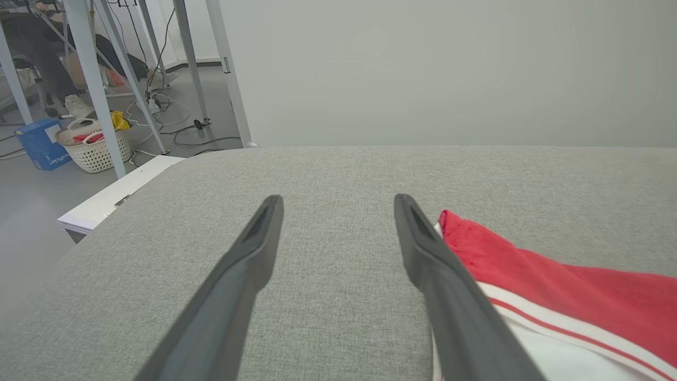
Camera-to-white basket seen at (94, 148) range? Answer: Around 1144 millimeters.
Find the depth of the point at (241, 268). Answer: 71 millimeters, roughly.
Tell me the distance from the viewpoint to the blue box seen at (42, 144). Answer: I'd say 1191 millimeters.
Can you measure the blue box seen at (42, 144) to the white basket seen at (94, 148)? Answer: About 327 millimeters apart.
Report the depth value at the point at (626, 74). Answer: Approximately 525 millimeters.
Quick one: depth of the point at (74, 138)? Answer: It's about 1168 millimeters away.
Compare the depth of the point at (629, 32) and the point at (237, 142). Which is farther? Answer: The more distant is the point at (237, 142).
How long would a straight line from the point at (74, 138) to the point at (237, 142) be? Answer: 714 millimeters
